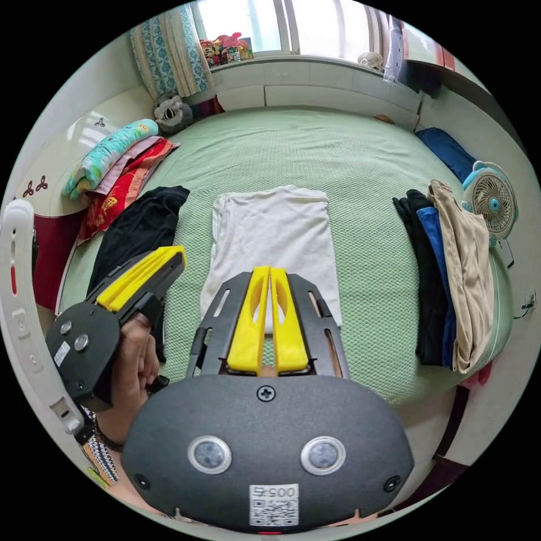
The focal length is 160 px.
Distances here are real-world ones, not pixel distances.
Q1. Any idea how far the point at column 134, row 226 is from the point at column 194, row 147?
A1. 64.6 centimeters

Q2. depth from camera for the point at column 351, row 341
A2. 25.4 centimeters

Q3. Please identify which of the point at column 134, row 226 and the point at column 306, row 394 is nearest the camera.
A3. the point at column 306, row 394

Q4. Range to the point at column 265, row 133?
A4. 59.7 centimeters

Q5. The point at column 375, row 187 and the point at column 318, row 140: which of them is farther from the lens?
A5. the point at column 318, row 140

